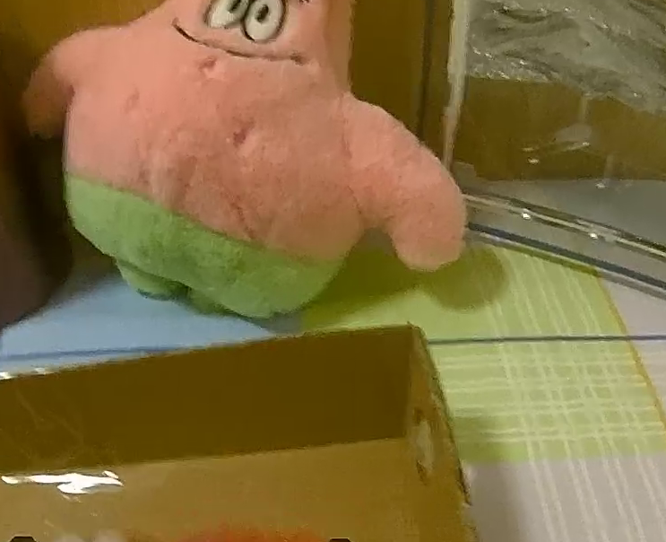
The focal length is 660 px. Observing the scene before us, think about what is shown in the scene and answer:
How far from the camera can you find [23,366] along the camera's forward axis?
328 millimetres

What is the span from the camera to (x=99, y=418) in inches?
9.87

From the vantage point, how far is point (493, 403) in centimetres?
29.7

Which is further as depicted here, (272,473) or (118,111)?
(118,111)

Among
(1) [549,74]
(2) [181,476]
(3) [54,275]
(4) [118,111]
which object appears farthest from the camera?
(3) [54,275]

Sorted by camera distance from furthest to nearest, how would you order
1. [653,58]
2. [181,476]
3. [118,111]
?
[653,58] → [118,111] → [181,476]

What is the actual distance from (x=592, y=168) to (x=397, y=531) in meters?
0.22

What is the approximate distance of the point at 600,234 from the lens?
1.153 ft

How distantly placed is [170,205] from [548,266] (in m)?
0.21

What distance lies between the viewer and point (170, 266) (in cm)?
30.8

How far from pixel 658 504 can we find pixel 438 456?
11.8 cm

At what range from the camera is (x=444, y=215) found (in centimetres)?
30.8

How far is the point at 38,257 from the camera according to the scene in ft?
1.18

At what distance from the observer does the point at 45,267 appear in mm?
363

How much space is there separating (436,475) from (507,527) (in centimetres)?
5.5

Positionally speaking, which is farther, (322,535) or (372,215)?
(372,215)

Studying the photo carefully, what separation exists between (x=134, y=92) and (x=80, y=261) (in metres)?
0.15

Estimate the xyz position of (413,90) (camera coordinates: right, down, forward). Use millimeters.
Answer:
(51, -108, 390)

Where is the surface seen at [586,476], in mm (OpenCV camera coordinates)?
(112, 81, 264)

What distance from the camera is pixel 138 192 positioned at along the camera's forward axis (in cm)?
28.8

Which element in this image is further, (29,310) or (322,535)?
(29,310)

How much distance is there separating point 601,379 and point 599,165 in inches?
4.51

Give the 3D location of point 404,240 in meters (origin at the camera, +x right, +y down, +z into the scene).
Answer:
(0.033, -0.015, 0.310)
